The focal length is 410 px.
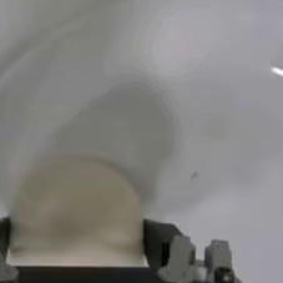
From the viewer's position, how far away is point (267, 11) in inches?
9.78

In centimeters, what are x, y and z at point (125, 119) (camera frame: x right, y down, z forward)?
(-1.1, -1.4, 24.9)

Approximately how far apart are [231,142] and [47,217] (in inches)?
4.61

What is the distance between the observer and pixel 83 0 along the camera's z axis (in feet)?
0.857

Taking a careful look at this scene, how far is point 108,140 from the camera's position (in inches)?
9.73

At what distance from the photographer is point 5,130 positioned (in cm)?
22.7

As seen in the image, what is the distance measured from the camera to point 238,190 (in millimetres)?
258

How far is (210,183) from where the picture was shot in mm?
256

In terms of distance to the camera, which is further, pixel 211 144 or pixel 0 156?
pixel 211 144

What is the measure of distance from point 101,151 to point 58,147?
0.026m

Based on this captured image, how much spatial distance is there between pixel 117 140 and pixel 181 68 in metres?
0.057

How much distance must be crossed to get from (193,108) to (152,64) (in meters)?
0.037

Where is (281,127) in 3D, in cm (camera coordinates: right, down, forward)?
(8.0, -0.8, 26.1)

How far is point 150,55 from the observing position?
24.7 cm

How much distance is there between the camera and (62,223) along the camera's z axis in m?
0.222

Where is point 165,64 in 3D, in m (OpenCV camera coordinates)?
(0.013, -0.046, 0.249)

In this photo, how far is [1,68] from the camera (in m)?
0.250

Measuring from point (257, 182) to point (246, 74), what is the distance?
0.210ft

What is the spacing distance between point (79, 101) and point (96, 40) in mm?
37

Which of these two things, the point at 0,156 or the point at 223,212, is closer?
the point at 0,156

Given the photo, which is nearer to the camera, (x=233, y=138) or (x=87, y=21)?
(x=87, y=21)
